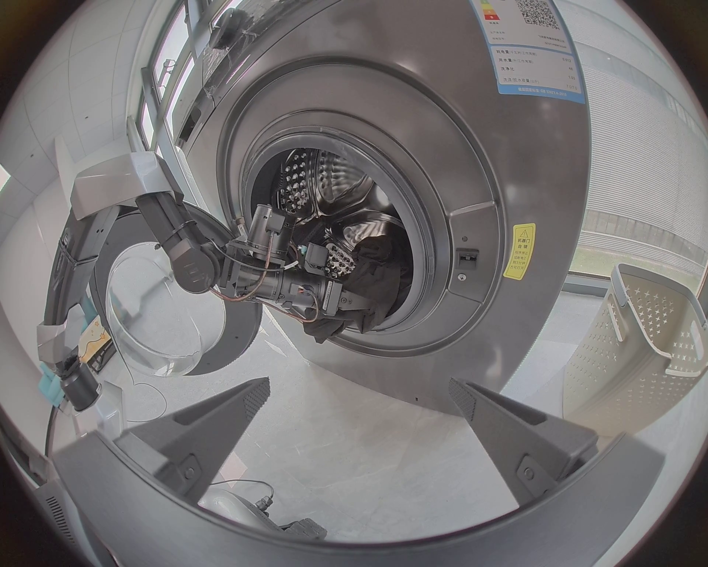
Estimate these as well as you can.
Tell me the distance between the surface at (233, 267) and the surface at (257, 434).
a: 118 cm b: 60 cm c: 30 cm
b
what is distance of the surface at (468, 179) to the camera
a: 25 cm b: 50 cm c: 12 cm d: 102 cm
c
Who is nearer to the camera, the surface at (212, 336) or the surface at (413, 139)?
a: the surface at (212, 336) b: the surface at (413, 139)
b
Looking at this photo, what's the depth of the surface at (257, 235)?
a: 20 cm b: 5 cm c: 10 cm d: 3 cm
a
